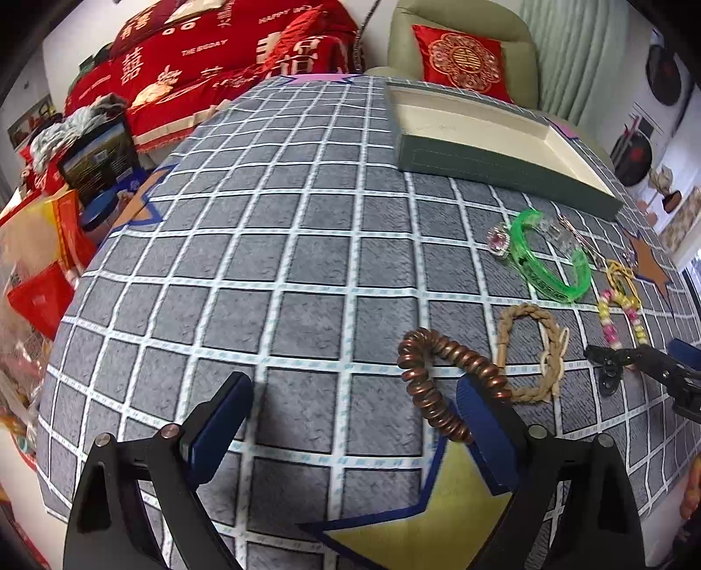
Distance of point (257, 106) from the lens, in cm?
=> 30.6 cm
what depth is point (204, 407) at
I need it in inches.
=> 3.1 in
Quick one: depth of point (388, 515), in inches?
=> 3.4 in
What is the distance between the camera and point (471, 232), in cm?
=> 17.3 cm
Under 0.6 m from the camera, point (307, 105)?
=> yes
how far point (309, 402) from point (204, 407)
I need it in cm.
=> 4.8 cm
